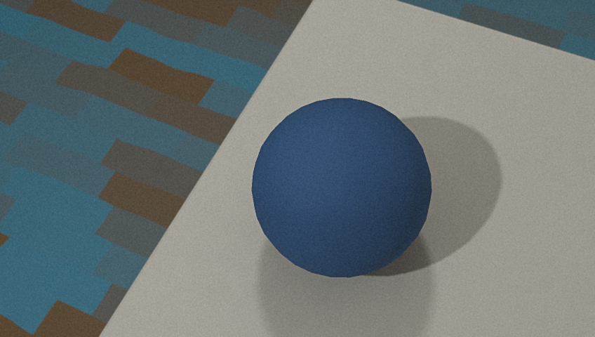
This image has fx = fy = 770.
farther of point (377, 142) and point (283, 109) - Point (283, 109)
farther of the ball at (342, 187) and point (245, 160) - Point (245, 160)
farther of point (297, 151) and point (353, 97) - Point (353, 97)
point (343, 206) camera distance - 255 mm
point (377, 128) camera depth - 264 mm
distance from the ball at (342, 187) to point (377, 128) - 26 mm
